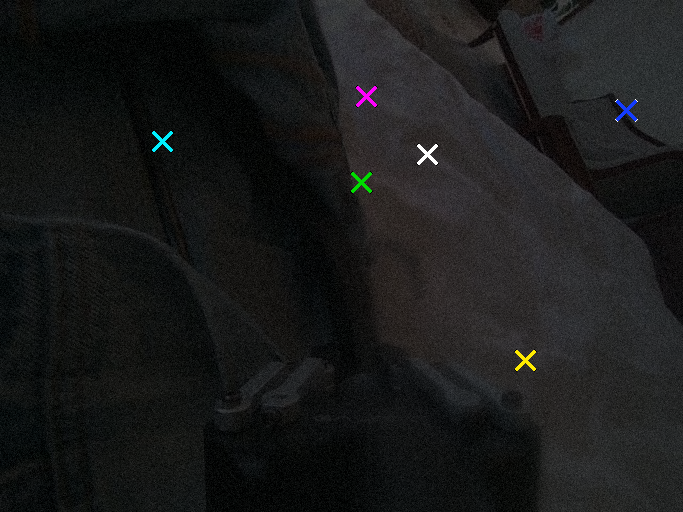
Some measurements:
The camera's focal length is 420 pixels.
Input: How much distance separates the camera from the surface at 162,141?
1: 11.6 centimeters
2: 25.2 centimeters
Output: 2
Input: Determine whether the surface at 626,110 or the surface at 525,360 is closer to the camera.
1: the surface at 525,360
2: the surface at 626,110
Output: 1
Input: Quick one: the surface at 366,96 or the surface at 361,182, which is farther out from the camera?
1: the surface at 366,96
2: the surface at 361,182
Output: 1
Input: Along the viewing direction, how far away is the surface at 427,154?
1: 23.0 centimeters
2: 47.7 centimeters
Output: 2
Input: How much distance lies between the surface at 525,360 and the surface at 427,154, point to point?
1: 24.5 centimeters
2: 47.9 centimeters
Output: 1
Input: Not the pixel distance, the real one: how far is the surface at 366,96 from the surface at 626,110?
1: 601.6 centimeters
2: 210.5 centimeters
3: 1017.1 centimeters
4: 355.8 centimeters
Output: 4
